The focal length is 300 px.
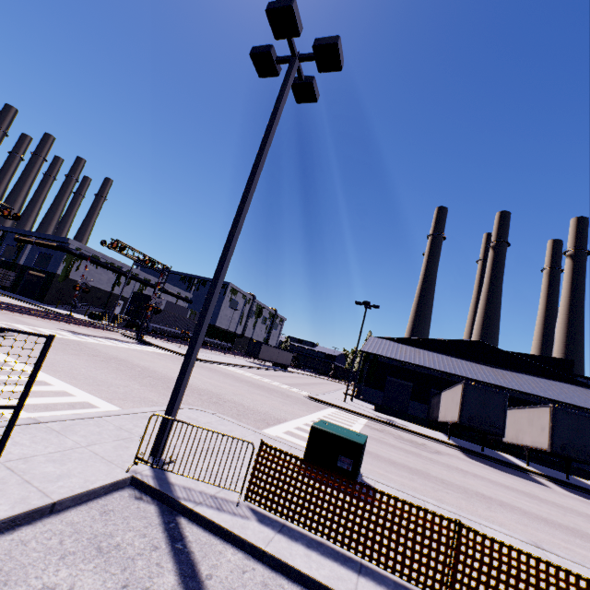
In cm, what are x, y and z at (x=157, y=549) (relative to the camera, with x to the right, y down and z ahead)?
(-172, 318, 368)

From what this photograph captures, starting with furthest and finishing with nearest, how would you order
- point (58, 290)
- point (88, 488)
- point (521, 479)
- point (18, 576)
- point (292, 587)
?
point (58, 290), point (521, 479), point (88, 488), point (292, 587), point (18, 576)

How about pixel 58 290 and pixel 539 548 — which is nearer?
pixel 539 548

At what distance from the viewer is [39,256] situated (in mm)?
49094

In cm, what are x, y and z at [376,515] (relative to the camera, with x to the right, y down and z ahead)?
(125, 337, 450)

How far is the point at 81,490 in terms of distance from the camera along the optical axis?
4.14 metres

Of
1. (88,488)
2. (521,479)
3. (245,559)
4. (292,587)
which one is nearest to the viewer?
(292,587)

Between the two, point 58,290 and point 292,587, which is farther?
point 58,290

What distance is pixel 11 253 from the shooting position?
51750 millimetres

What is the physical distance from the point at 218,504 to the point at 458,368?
1251 inches

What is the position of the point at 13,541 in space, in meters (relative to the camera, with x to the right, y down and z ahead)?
(-3.06, 2.68, 3.21)

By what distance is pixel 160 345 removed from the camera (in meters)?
31.9

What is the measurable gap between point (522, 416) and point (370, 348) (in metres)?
14.3

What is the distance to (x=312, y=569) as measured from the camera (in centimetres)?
392

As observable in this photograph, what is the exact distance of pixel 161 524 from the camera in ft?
13.7

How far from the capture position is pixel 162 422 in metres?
5.74

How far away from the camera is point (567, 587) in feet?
12.2

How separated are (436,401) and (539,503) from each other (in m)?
18.4

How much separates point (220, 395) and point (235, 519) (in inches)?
450

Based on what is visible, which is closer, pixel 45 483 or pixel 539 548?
pixel 45 483

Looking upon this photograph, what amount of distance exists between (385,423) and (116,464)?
829 inches

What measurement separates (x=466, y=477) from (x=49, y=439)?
1525 cm

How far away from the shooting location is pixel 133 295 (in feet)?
192
